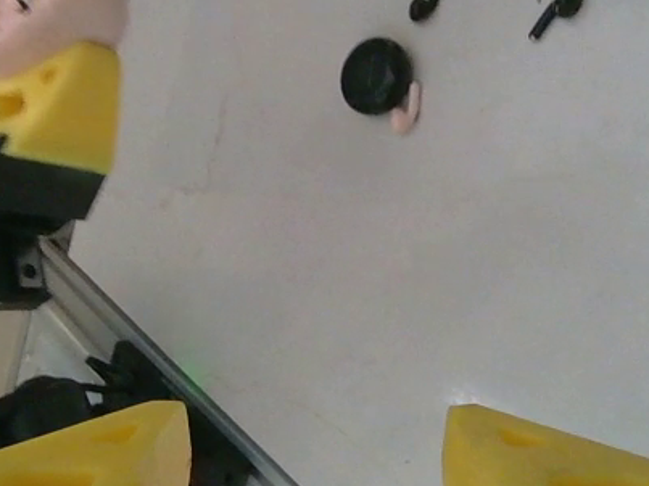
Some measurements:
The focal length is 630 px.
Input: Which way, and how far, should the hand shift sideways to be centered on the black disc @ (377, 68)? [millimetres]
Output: 38 to the right
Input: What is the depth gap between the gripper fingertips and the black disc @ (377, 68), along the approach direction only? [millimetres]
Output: 316
